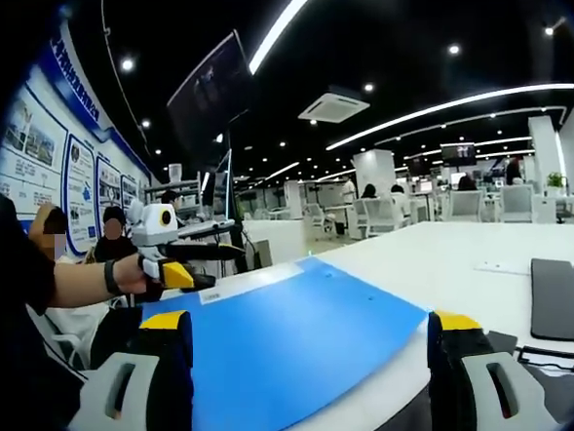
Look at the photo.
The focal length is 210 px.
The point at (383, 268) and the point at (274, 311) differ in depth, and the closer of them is the point at (274, 311).
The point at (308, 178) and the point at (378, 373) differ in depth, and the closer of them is the point at (378, 373).
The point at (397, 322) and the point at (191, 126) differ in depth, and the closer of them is the point at (397, 322).
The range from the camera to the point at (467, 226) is 62.7 centimeters.
